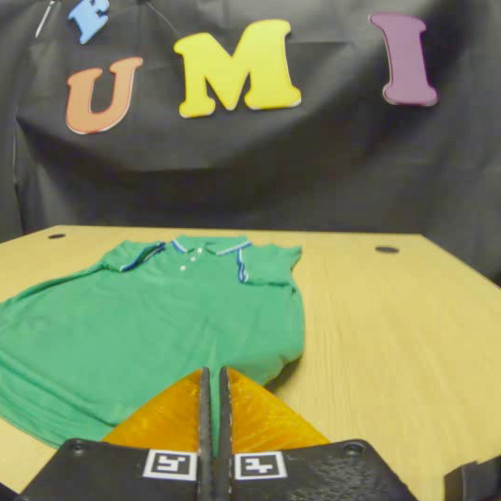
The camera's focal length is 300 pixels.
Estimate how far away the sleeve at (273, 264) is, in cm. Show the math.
Actual span ≈ 9.2 cm
Edges: (240, 264), (294, 264)
Apparent span = 294 − 240 = 54 px
Distance = focal length × actual span / apparent span = 300 × 9.2 / 54 = 51.1 cm
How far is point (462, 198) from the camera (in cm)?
55.0
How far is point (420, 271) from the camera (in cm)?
43.9
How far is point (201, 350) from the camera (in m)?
0.294
